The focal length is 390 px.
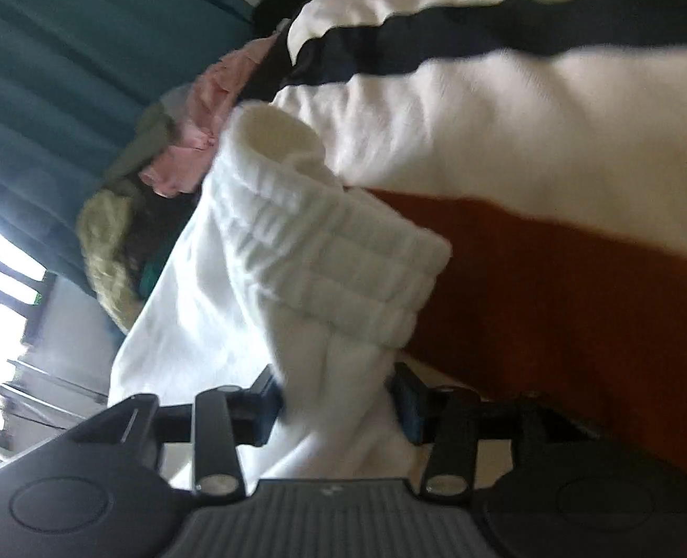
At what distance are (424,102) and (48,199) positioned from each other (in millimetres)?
1472

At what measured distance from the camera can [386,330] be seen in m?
0.111

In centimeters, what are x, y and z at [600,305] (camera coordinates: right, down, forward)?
(8.4, 0.9, 10.8)

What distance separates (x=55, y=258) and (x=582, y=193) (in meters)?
1.576

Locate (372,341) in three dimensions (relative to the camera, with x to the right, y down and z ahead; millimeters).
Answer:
(8, 18, 112)

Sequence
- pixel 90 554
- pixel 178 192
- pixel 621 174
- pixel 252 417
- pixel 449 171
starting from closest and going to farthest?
pixel 90 554 → pixel 252 417 → pixel 621 174 → pixel 449 171 → pixel 178 192

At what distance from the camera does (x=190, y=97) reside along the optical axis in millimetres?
1074

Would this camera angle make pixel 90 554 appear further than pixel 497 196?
No

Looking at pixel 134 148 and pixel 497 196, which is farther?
pixel 134 148

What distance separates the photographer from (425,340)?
0.159 metres

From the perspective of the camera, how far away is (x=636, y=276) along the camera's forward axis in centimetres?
10.1

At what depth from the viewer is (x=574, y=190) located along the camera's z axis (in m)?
0.130

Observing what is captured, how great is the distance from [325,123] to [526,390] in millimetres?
279

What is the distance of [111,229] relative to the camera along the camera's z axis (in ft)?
3.571

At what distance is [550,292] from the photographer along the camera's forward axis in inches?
4.91

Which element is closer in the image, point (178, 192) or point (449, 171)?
point (449, 171)

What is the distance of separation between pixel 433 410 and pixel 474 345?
0.058m

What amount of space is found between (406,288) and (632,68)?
0.482 feet

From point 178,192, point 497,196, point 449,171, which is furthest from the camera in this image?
point 178,192

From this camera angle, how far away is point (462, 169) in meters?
0.181

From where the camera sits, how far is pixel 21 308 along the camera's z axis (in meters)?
1.293

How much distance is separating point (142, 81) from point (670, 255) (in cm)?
163.6

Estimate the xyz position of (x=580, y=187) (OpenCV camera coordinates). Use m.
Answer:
(0.092, -0.035, 0.128)
